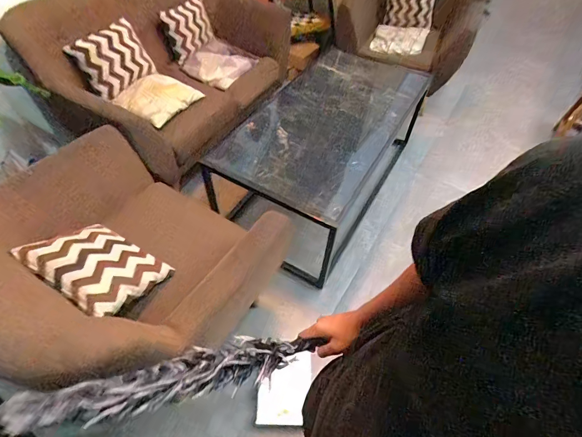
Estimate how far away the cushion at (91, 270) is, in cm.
102.0
